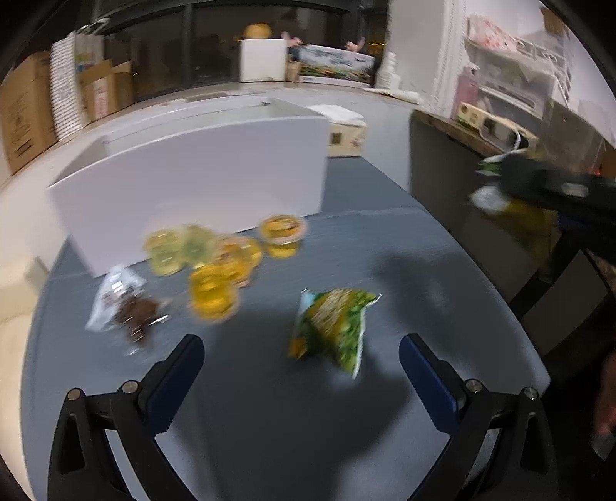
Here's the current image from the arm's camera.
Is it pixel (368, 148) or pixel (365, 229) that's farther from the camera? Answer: Pixel (368, 148)
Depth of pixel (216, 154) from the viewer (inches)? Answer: About 7.0 in
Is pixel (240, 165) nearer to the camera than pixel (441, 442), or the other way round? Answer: Pixel (441, 442)
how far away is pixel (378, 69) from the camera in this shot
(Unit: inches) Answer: About 26.1 in
